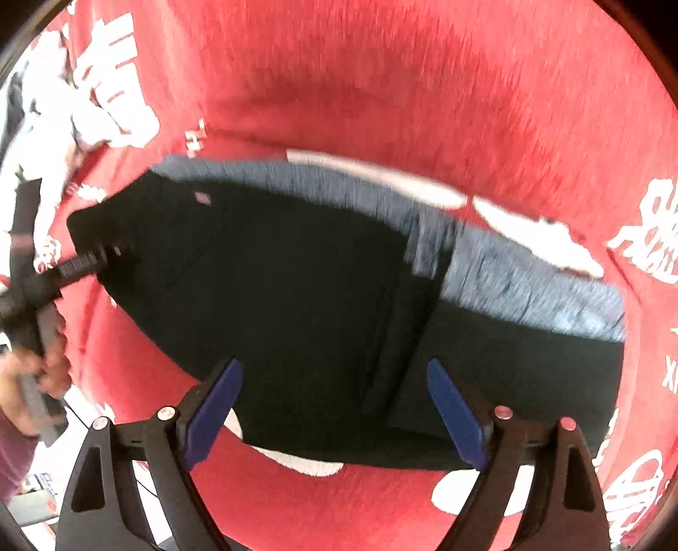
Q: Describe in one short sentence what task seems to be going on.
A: A dark garment with a grey waistband is being folded on a red cloth.
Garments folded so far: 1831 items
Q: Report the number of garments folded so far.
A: 1831 items
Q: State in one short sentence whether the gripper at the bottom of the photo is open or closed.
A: The gripper is open.
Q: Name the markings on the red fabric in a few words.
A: White printed shapes and line drawings
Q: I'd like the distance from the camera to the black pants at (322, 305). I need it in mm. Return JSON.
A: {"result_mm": 186}
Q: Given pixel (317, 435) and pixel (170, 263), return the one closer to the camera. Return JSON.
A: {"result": "pixel (317, 435)"}
